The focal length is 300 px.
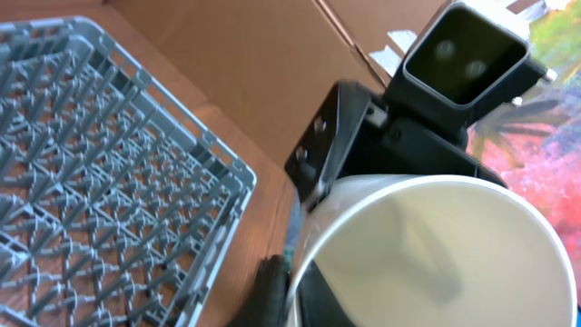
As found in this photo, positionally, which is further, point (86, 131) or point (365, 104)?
point (86, 131)

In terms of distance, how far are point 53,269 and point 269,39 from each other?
2.335 feet

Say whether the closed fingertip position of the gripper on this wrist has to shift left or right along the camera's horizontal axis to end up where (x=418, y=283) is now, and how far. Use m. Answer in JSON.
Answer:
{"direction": "right", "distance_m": 0.050}

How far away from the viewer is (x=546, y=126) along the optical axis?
2.920ft

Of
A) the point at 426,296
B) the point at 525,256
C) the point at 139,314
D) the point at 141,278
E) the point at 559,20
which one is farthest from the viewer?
the point at 559,20

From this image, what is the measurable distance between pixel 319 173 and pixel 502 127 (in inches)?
40.58

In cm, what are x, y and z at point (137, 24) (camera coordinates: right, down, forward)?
(-44.6, -40.6, 84.8)

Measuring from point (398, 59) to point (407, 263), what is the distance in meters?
0.821

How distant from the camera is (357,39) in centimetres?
81.1

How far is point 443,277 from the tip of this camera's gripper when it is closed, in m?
0.059

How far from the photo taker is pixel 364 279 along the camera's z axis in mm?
129

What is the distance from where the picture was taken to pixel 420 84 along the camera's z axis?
0.165m

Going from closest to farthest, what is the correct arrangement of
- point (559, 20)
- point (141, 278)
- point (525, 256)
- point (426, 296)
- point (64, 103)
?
point (525, 256) < point (426, 296) < point (141, 278) < point (64, 103) < point (559, 20)

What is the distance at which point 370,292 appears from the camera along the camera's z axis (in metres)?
0.123

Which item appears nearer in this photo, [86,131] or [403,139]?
[403,139]

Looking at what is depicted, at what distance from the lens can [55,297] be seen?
15.04 inches

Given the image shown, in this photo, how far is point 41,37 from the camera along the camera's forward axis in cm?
51.6

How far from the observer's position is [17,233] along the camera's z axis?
0.389 meters

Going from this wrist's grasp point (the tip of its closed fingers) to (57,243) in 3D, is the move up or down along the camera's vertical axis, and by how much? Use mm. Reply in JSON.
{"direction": "down", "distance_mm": 80}

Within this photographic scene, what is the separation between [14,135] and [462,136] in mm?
592

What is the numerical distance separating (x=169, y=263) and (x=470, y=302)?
1.711 ft

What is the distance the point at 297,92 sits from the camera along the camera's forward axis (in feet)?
2.961

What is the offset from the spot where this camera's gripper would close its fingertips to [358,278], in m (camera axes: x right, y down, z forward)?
(0.031, 0.017, 0.035)

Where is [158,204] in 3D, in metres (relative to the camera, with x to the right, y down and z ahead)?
(-0.256, 0.078, 0.565)

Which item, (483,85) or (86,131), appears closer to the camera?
(483,85)

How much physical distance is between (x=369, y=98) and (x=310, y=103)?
0.773 metres

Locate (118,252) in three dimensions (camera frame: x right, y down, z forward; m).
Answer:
(-0.278, 0.143, 0.470)
